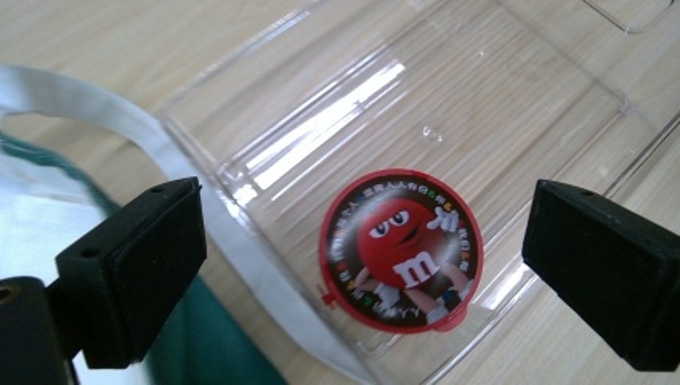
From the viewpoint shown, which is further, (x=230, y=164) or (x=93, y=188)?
(x=230, y=164)

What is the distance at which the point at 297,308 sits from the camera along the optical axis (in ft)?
0.645

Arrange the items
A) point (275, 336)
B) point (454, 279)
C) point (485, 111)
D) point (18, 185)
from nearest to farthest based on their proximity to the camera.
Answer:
point (454, 279) < point (18, 185) < point (275, 336) < point (485, 111)

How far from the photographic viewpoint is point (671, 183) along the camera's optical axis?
0.231 meters

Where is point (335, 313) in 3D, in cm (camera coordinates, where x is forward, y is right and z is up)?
(20.1, -0.2, -7.0)

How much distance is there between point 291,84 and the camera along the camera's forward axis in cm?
24.6

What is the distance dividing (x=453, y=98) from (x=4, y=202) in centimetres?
26.1

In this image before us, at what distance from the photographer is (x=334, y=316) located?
200 mm

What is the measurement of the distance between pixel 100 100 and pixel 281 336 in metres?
0.175

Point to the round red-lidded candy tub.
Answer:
(401,247)

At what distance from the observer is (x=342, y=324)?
199mm

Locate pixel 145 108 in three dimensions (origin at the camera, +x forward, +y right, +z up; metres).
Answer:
(0.239, -0.135, 0.058)

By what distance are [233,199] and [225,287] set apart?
0.054 meters

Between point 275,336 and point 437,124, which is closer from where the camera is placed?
point 275,336

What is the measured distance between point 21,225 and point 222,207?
93mm

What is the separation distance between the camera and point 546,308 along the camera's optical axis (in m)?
0.206

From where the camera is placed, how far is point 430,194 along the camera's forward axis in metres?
0.140

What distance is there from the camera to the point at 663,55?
0.261 m
